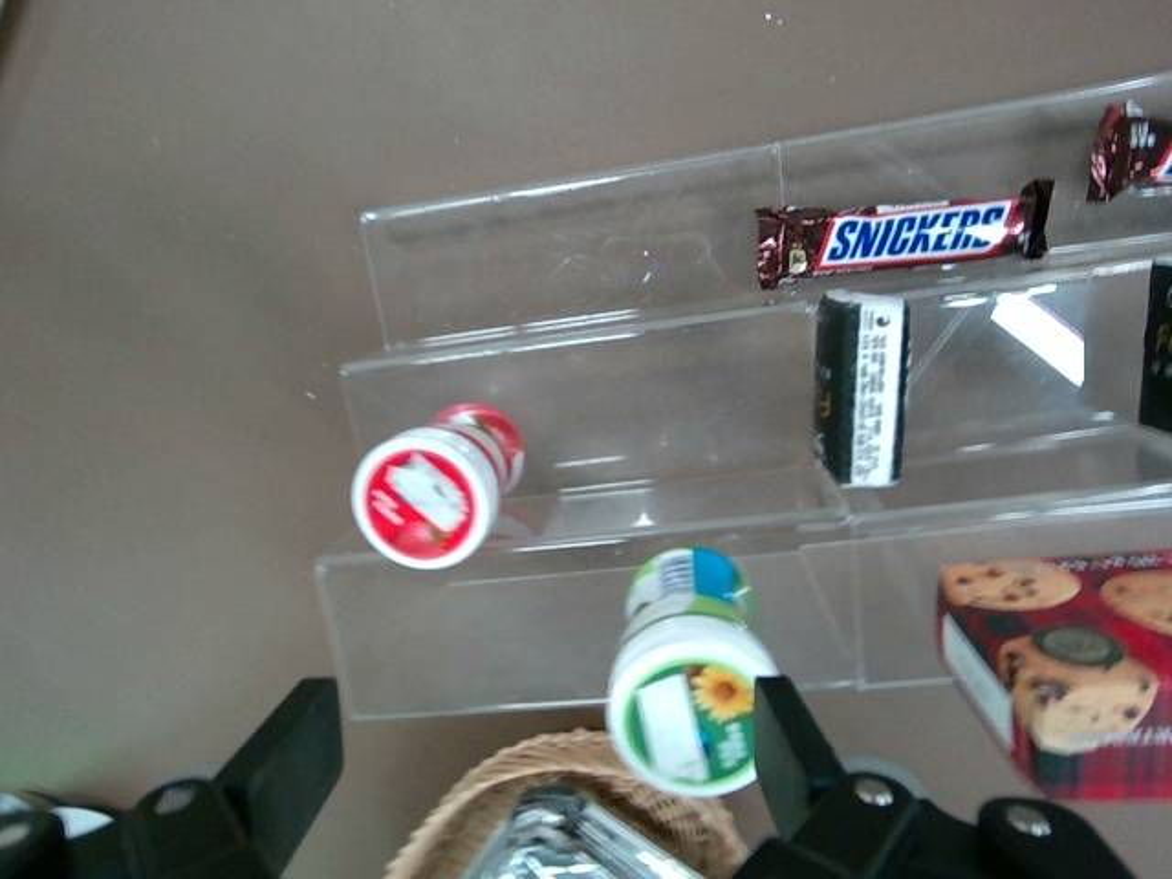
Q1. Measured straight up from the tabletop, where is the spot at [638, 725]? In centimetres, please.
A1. 23.3

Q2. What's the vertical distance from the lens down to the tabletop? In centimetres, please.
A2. 42.4

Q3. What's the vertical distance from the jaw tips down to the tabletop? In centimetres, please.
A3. 28.6

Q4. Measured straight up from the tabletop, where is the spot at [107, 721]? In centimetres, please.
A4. 0.0

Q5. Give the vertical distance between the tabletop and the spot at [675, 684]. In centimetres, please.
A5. 23.3

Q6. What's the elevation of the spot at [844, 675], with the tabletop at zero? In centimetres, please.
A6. 15.0

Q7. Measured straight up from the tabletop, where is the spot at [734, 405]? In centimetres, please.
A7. 8.2

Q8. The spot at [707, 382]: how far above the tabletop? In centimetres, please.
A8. 8.0

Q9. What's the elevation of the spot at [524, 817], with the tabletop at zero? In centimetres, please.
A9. 7.2

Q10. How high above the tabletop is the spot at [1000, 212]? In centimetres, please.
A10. 5.0

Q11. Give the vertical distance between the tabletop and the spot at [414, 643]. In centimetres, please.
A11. 14.7

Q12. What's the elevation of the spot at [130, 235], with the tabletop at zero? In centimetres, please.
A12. 0.0

